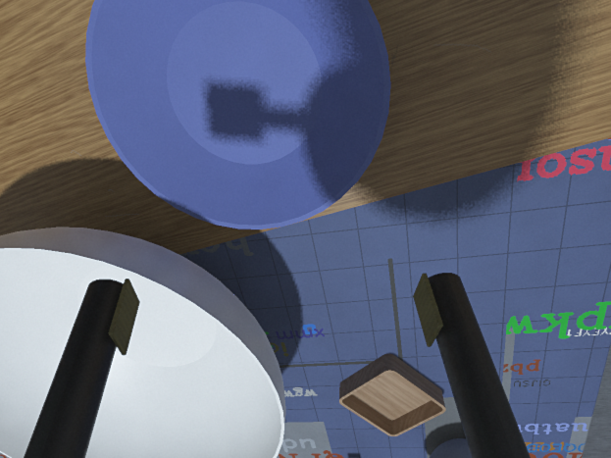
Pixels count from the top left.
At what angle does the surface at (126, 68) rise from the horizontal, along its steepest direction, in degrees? 35°.
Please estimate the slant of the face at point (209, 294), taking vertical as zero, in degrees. 10°.
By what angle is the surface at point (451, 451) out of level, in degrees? 71°.
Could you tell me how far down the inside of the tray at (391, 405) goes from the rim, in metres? 0.013m.
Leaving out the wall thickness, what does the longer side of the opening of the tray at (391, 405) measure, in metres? 0.060m.
